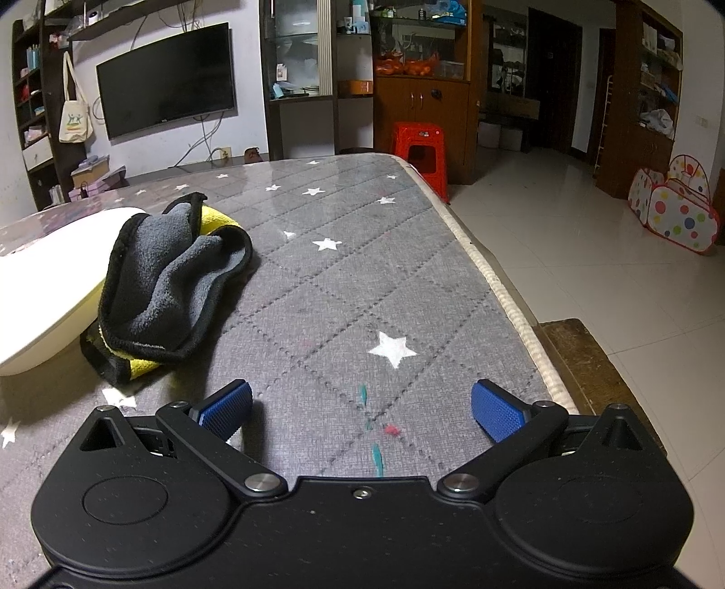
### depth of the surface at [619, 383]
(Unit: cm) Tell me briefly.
44.1 cm or so.

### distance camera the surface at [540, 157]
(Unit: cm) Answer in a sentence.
The depth is 347.0 cm.

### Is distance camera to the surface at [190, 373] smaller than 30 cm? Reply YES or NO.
YES

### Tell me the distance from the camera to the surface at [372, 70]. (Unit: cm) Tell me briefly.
About 176.7 cm from the camera.

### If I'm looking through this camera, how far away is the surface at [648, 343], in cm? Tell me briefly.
Maybe 106.4 cm.

